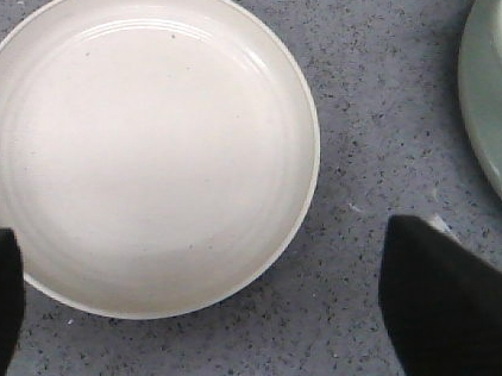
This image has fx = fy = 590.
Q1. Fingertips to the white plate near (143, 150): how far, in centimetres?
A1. 23.0 centimeters

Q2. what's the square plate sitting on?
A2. the plate is round, and it's on a grey speckled surface

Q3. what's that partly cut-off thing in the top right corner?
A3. a pale green round dish

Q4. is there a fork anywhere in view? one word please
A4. no

